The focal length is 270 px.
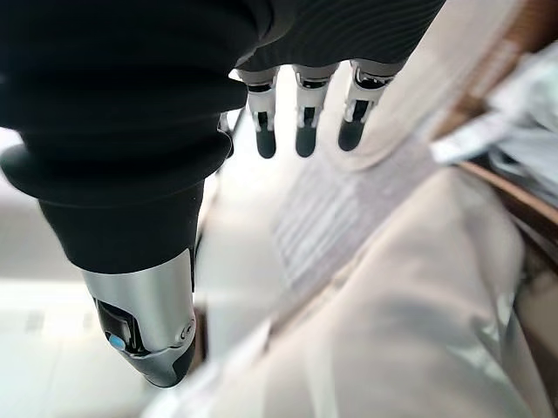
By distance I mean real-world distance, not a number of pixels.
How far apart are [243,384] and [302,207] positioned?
0.763 meters

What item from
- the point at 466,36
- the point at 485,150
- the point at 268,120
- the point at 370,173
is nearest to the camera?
the point at 268,120

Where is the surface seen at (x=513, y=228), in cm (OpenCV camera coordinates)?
(33.7, 1.0, 38.0)

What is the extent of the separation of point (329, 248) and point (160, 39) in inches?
39.39

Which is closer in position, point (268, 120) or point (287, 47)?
point (287, 47)

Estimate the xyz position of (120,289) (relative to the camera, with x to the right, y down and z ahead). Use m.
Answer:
(-0.035, 0.016, 0.064)

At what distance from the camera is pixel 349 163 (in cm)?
97.1

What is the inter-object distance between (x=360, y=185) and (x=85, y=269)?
928 millimetres

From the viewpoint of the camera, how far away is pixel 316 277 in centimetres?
105.0

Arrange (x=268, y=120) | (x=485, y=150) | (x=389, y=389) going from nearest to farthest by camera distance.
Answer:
(x=268, y=120)
(x=389, y=389)
(x=485, y=150)

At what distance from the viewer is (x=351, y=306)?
0.390m

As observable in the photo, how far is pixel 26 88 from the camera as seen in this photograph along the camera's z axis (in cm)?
4.0

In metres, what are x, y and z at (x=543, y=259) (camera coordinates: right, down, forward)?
(0.353, 0.050, 0.351)

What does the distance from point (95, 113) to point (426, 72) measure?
93.3 cm

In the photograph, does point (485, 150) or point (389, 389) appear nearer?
point (389, 389)

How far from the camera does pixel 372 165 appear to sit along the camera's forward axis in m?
0.880

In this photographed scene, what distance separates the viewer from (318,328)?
42.9 centimetres

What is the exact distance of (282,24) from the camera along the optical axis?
0.071 metres

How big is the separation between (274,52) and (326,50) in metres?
0.018

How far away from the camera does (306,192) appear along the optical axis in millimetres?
1171

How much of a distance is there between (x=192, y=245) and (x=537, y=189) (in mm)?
477

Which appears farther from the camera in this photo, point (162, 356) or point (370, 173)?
point (370, 173)

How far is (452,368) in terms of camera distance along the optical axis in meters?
0.299
